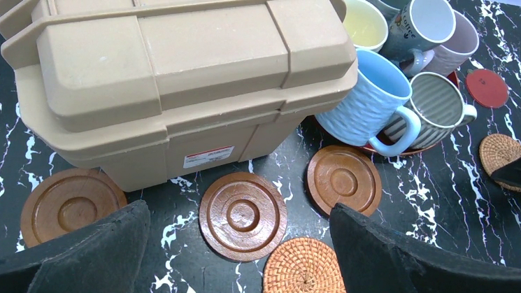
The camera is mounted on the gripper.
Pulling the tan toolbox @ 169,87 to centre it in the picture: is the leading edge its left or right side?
right

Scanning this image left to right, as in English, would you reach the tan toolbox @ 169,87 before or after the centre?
before

